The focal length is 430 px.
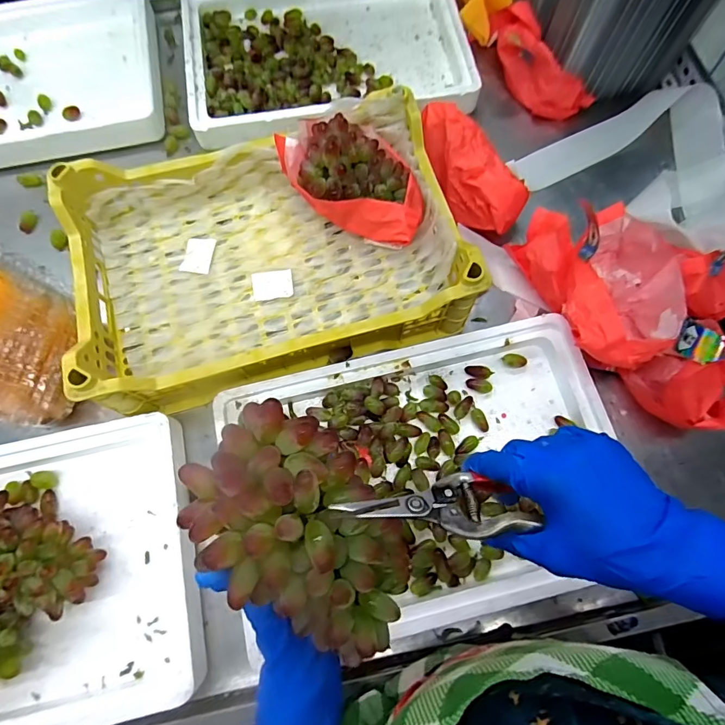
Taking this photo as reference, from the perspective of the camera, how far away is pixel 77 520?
1.658ft

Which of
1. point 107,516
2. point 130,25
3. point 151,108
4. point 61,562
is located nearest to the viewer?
point 61,562

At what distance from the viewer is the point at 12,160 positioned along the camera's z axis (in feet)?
2.196

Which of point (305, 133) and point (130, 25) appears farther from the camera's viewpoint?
point (130, 25)

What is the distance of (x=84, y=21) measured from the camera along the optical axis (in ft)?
2.409

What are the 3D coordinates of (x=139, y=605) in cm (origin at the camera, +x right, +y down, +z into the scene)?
(-24.5, 26.7, 47.7)

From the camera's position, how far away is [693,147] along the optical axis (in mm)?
700

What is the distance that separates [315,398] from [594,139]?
0.612 metres

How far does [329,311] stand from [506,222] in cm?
27.3

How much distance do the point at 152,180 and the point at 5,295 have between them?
0.220 m

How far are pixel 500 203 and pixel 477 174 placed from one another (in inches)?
1.94

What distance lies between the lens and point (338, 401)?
0.529 metres

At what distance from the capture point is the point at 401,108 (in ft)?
1.787

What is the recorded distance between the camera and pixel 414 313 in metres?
0.490

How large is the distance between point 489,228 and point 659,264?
8.29 inches

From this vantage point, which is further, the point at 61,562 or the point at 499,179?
the point at 499,179

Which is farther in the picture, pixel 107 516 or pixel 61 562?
pixel 107 516

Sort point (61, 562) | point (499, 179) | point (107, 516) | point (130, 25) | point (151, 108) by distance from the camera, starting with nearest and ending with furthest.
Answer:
point (61, 562), point (107, 516), point (499, 179), point (151, 108), point (130, 25)

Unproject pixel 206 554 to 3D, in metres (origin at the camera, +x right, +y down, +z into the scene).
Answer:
(-0.091, 0.111, 0.251)

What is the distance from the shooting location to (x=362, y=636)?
0.908ft

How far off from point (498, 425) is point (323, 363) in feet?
0.761

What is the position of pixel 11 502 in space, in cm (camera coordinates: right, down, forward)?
(-39.9, 15.9, 49.2)

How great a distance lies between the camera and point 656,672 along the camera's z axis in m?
0.219
